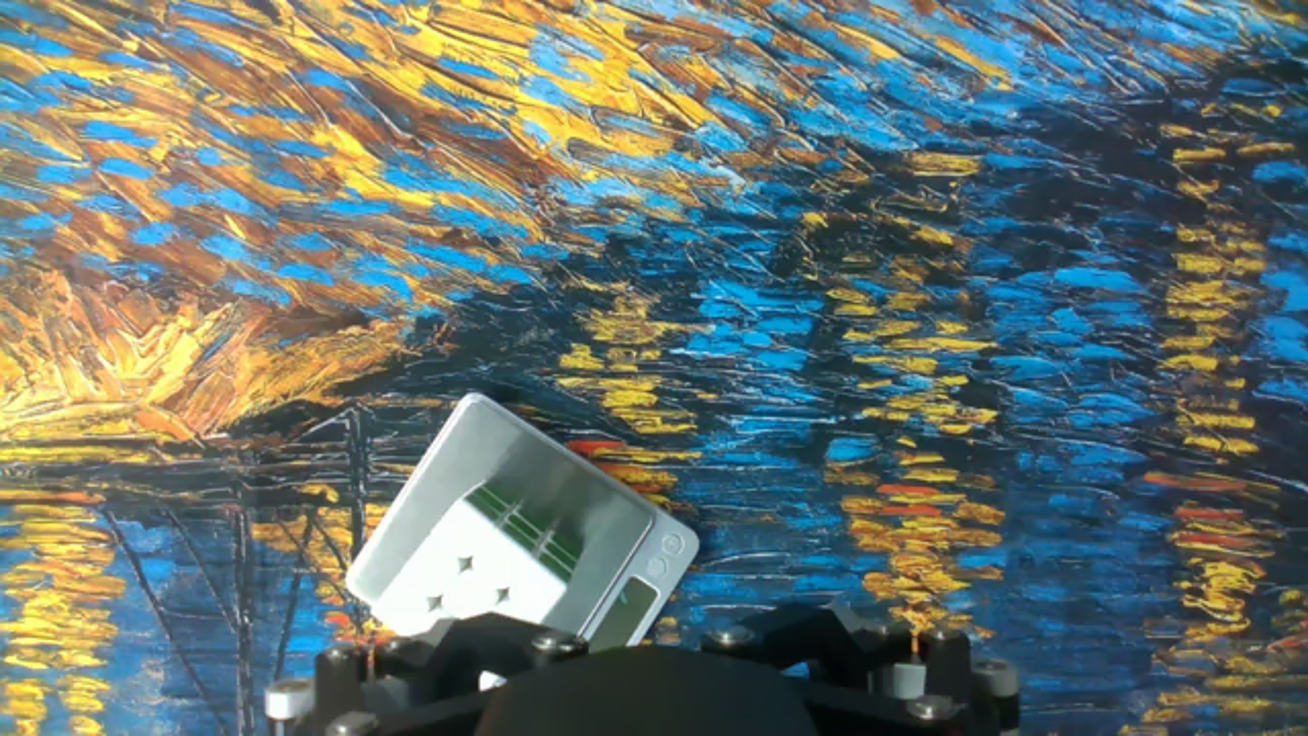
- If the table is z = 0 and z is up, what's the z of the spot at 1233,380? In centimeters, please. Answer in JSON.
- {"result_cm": 0.0}
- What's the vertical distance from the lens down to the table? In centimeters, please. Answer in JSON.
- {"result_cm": 42.4}
